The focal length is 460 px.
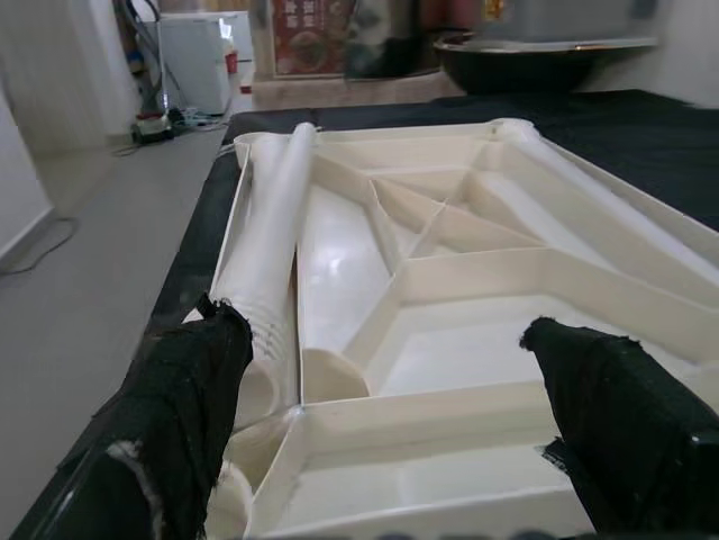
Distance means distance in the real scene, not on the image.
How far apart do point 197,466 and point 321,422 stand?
5.05 inches

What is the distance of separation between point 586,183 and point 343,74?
856mm

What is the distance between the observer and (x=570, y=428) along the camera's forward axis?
0.087 m

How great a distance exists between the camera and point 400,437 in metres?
0.199

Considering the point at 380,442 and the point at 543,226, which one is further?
the point at 543,226

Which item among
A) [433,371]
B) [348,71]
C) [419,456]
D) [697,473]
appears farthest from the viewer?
[348,71]

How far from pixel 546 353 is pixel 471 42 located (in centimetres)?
104.0

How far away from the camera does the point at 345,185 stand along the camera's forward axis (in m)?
0.470

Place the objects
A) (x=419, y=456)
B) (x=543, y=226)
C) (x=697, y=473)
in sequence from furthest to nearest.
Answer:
1. (x=543, y=226)
2. (x=419, y=456)
3. (x=697, y=473)

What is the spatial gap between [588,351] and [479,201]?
37.3 centimetres

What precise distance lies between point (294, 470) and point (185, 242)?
281mm

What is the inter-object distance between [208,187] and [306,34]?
0.731 m

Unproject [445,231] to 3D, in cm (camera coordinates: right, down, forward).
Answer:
(6.8, -3.2, 38.4)

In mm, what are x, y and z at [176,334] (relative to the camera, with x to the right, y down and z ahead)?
(-34, 12, 83)

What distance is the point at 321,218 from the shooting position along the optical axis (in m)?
0.417

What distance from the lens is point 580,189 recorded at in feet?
1.339

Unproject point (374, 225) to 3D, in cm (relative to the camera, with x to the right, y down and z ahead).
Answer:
(0.9, -3.9, 41.0)

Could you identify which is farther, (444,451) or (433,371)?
(433,371)

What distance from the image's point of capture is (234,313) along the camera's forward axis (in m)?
0.102

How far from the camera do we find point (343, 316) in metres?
0.285

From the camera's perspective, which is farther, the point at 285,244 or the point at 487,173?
the point at 487,173

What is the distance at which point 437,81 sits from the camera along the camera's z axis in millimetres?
1126

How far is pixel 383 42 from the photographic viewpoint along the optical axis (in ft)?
3.608
